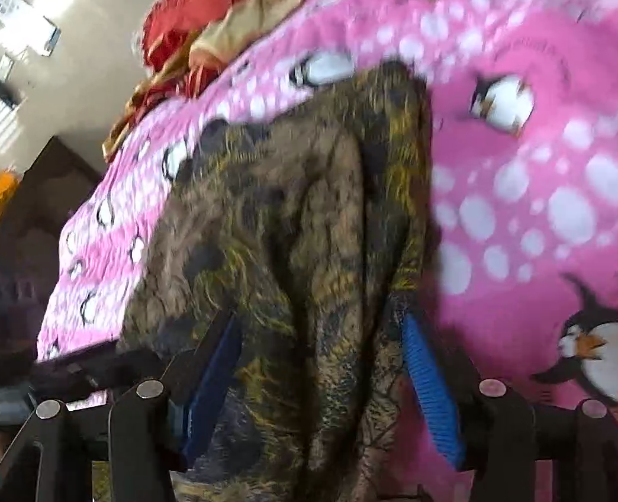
From this vantage point, how far off is the bedspread @ (588, 182) (centimeters)? Not visible? Then just say "skip".
11.3
Distance of the garment @ (298, 212) from the lens (centimeters)? Not visible? Then just say "skip".
16.9
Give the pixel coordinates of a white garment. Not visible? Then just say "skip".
skip
